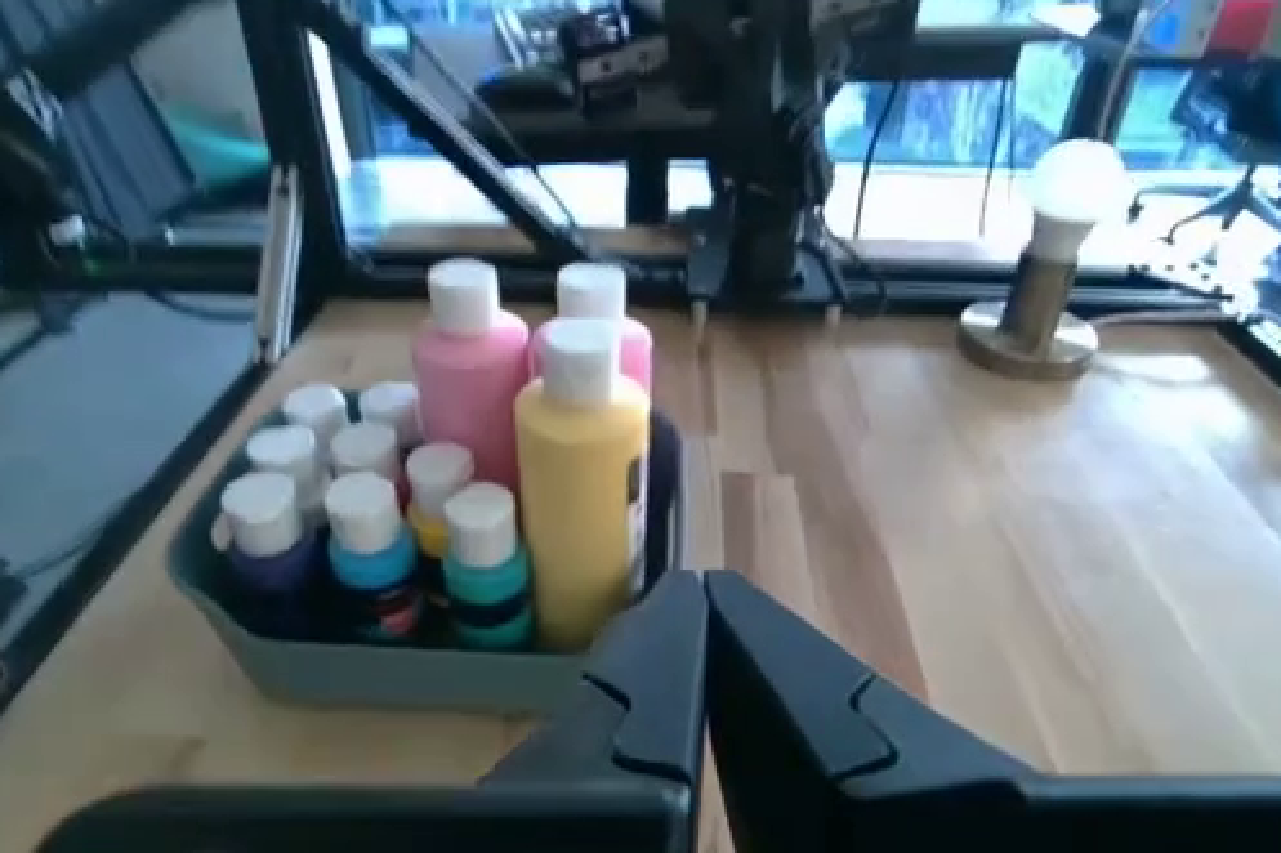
will need to grip the white cap at (x=483, y=506), how wide is it
Tell me briefly. Close to 2.4cm.
Judging from the image, how far is the yellow bottle at (x=581, y=405) from the pink squeeze bottle at (x=472, y=336)? Tell me briefly. Around 7.1cm.
depth of the white cap at (x=483, y=506)
Answer in a sentence. The depth is 31.9cm.
